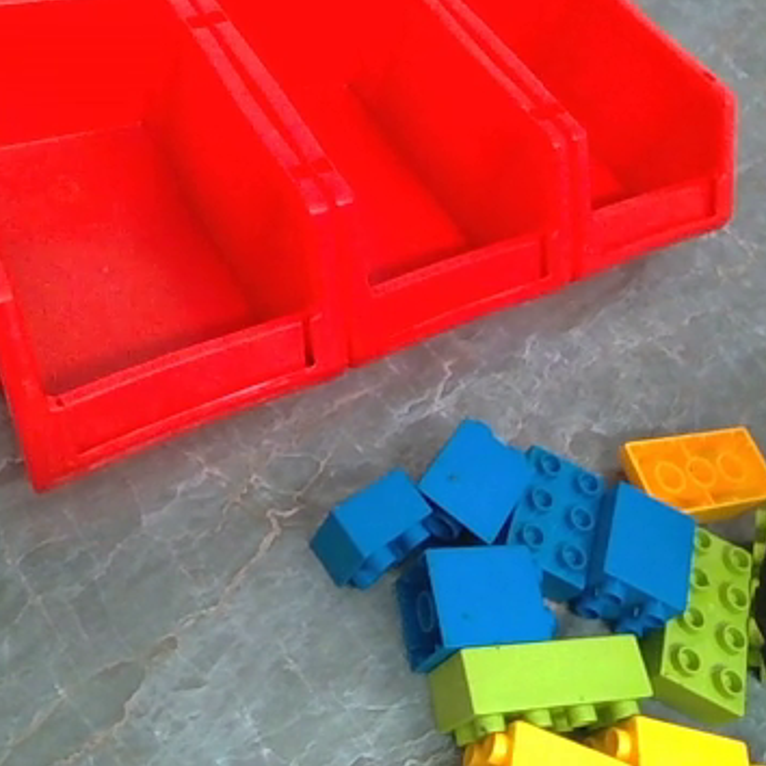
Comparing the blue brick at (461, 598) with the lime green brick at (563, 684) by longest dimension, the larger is the lime green brick.
